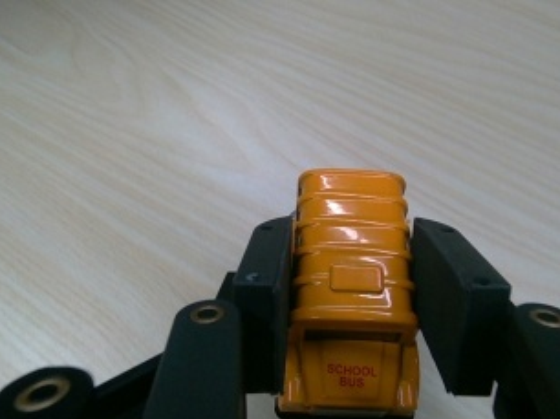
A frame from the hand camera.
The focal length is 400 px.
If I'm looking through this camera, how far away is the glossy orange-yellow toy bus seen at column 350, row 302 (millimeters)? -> Close to 84 mm.
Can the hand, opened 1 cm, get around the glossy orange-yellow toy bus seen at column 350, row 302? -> Nope.
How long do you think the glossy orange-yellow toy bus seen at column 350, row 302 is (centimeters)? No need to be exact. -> Approximately 6 cm.
